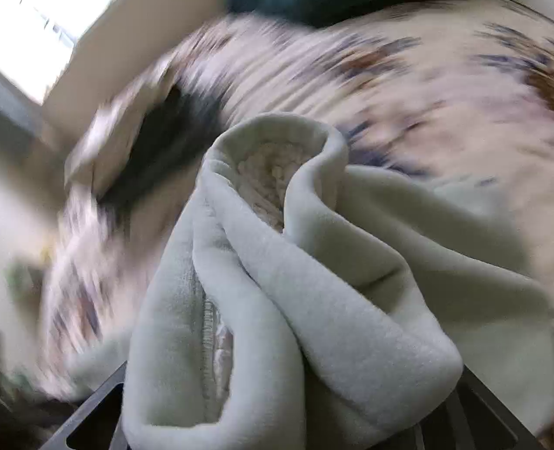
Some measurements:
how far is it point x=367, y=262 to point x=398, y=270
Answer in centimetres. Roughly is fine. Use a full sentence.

Between point x=367, y=262 and point x=398, y=270, the distance is 1 centimetre.

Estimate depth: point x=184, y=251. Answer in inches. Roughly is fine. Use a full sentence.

Point x=184, y=251 has a depth from the camera of 3 inches.

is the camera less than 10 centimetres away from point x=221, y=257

Yes

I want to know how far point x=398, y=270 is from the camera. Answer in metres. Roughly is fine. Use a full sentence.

Looking through the camera, point x=398, y=270 is about 0.08 metres away.

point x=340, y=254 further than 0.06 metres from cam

Yes

